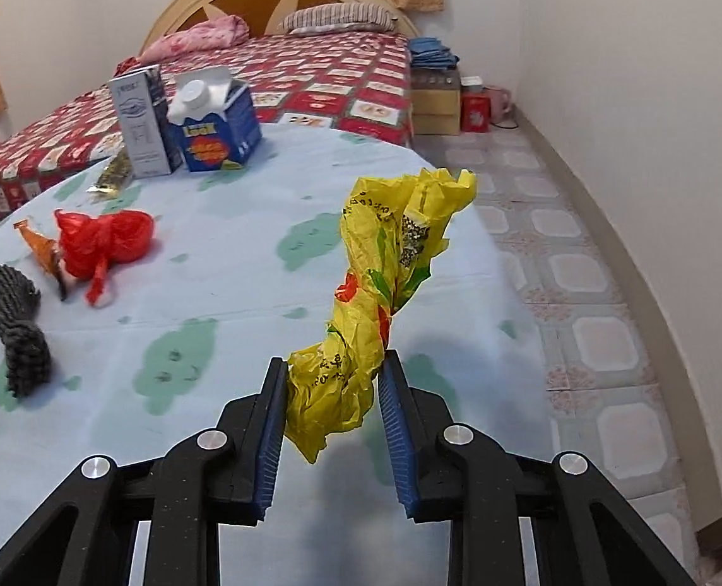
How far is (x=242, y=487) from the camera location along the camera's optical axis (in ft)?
0.218

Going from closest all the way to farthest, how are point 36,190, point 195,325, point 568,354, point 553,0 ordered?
point 195,325 → point 36,190 → point 568,354 → point 553,0

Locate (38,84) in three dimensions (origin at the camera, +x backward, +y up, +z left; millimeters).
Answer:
(-1704, 1422, 2213)

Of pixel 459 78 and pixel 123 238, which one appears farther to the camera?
pixel 459 78

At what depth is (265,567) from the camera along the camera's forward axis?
0.367ft

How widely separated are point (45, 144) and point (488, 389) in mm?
1060

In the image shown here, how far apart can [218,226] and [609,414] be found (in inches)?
36.57

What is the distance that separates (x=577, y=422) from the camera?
772 millimetres

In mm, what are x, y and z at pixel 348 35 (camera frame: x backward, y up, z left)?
(-1588, 1243, 39)

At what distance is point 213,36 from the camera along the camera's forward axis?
171.9 centimetres

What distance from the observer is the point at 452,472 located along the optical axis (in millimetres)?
72

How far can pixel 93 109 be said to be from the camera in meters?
0.954

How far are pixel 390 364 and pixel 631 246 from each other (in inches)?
49.18

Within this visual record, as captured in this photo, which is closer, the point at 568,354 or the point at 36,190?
the point at 36,190

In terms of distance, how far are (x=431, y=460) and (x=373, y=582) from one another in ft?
0.244

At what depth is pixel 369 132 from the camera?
55.5cm

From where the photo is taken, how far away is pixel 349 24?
168.7 centimetres

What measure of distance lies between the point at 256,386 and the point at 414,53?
2.116 m

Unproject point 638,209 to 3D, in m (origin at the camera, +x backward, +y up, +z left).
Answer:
(-0.960, 0.237, -0.864)

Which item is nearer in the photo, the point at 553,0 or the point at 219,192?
the point at 219,192

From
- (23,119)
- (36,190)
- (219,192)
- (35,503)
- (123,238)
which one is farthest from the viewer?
(23,119)

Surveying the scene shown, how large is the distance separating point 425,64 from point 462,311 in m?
2.064

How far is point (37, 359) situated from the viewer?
17.2 cm
